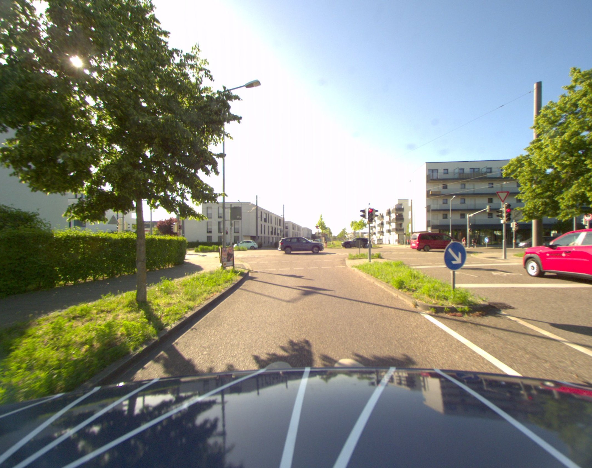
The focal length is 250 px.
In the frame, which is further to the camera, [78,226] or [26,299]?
[26,299]

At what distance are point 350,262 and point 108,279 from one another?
11677mm

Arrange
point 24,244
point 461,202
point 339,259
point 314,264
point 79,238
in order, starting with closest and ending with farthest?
point 24,244 < point 79,238 < point 314,264 < point 339,259 < point 461,202

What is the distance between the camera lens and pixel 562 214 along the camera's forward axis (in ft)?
44.1

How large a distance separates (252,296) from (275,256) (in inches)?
580

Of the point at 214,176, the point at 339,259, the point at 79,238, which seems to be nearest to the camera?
the point at 214,176

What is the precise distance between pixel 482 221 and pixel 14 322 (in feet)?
191

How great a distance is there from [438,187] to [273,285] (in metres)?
49.5

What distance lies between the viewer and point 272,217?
68.9 meters

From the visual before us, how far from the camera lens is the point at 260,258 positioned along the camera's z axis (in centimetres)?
2089

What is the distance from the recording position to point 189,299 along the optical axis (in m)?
6.37

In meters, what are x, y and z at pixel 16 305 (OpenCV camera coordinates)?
(-6.48, 1.67, 6.16)

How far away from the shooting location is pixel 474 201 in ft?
153

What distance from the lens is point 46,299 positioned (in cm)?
679

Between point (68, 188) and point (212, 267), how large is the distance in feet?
33.4

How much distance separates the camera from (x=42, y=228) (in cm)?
894

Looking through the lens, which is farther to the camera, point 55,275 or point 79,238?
point 79,238

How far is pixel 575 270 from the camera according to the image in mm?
6489

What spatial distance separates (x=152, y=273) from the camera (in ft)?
36.3

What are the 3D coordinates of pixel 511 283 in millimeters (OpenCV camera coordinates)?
(6767, 1547, 7474)

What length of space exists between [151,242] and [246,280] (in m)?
4.65

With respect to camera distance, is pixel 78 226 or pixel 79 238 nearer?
pixel 78 226

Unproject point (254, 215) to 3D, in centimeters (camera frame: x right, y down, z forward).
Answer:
(-834, -375, 5308)
